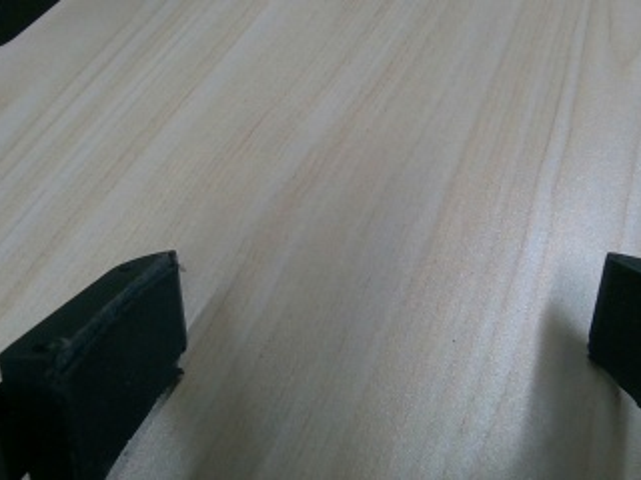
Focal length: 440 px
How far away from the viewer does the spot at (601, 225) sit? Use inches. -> 4.4 inches
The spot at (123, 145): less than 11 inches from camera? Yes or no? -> yes
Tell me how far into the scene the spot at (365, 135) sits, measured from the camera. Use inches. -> 5.1 inches
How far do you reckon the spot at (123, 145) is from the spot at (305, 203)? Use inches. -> 2.3 inches
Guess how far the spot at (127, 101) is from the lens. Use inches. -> 5.5 inches
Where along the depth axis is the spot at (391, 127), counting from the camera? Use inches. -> 5.1 inches
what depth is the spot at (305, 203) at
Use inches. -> 4.7 inches
